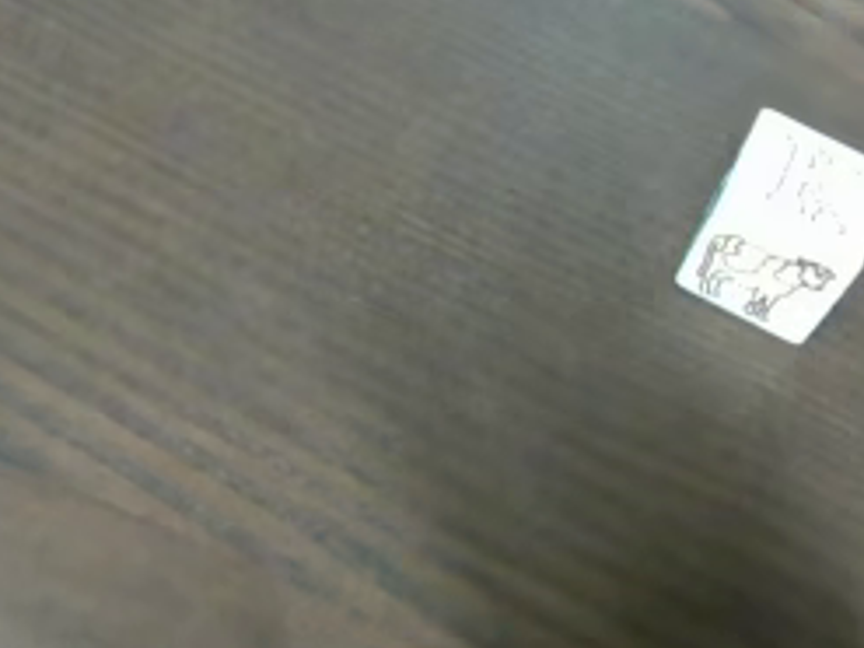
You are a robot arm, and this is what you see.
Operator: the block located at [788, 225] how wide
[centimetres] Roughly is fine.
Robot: 3 centimetres
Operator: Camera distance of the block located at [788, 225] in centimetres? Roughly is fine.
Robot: 22 centimetres
